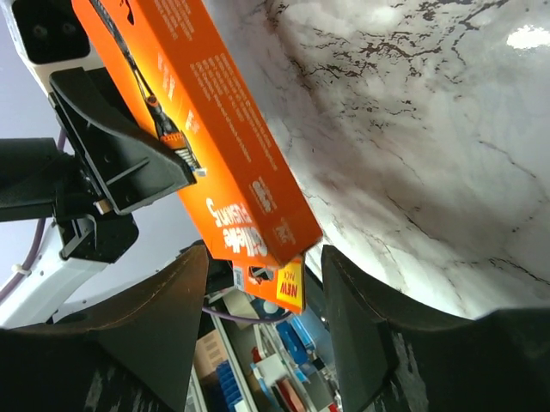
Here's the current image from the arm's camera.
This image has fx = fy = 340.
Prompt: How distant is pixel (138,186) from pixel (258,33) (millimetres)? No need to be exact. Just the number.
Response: 122

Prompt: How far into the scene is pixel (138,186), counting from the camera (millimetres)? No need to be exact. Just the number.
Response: 224

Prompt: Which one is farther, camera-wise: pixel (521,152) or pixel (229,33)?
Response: pixel (229,33)

